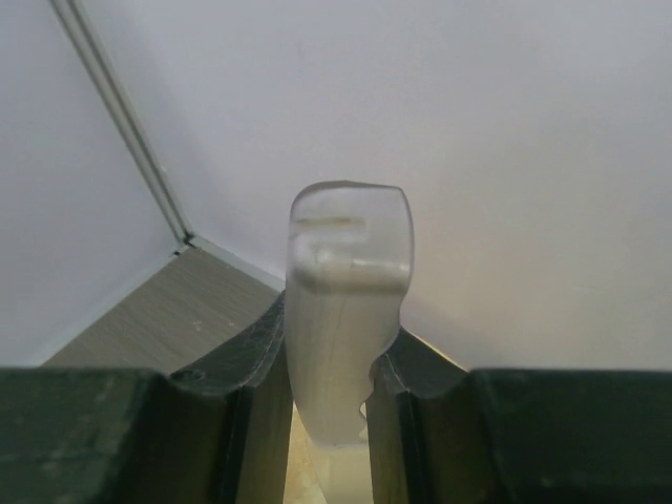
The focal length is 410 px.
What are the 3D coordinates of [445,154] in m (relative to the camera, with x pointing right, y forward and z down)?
(0.094, 0.356, -0.084)

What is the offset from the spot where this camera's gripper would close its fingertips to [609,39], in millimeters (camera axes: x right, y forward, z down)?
(162, 89, -142)

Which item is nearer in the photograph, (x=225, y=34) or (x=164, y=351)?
(x=225, y=34)

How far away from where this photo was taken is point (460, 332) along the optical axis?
50.4 cm

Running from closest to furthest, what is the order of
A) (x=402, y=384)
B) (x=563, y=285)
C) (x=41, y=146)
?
(x=402, y=384)
(x=563, y=285)
(x=41, y=146)

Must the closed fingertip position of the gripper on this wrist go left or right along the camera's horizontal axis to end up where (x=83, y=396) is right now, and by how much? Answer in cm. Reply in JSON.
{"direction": "left", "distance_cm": 1.8}

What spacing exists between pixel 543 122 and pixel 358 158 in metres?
0.181

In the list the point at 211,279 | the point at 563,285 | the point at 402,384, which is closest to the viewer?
the point at 402,384

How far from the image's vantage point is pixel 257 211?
2.033ft

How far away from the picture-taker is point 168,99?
570 millimetres

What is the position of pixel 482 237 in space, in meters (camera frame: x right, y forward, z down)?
(0.137, 0.389, -0.013)

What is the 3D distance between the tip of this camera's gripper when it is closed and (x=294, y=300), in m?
0.064

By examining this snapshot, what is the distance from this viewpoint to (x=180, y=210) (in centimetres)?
79.3

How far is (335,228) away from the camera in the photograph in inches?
3.14

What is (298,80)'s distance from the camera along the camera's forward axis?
403mm

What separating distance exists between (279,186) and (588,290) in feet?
1.207

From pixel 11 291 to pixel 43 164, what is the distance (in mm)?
202

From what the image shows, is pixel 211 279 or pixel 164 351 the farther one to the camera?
pixel 211 279

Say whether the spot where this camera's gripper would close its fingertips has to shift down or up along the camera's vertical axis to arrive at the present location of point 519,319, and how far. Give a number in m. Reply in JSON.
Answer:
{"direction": "down", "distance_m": 0.054}

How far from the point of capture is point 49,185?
61.2 centimetres

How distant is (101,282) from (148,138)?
0.899ft

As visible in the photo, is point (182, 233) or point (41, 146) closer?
point (41, 146)

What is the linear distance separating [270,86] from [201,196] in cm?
33.1

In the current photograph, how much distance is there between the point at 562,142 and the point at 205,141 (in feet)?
1.515

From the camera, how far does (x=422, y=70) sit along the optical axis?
12.57 inches

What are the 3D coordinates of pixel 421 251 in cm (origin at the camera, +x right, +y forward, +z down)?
(9.2, 45.3, 0.0)

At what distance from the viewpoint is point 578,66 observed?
0.839 feet
